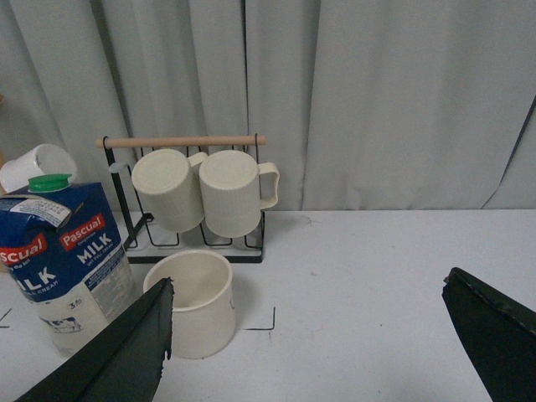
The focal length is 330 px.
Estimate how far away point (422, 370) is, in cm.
35.1
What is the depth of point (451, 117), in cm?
50.9
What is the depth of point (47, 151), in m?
0.466
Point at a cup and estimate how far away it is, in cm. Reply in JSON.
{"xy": [203, 318], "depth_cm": 33.4}
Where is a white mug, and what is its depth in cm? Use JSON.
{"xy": [166, 183], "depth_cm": 41.5}
